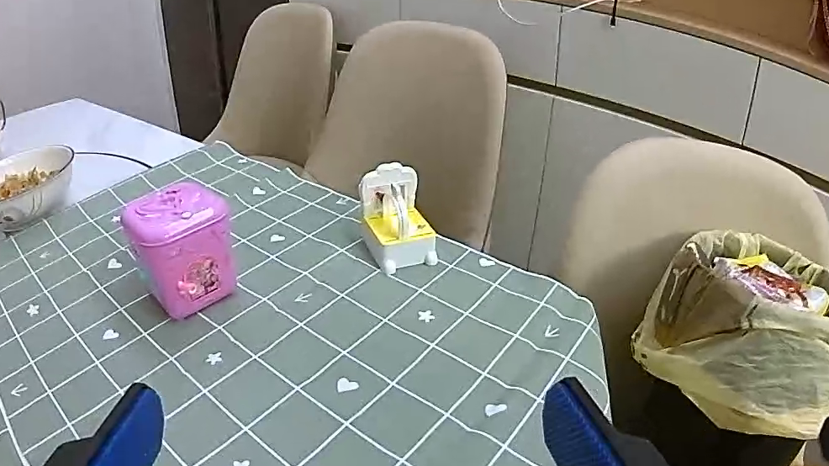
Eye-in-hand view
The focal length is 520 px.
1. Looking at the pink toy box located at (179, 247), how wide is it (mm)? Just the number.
81
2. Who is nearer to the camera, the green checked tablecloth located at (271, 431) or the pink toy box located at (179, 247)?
green checked tablecloth
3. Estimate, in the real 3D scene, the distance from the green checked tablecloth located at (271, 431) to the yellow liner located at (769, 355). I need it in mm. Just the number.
373
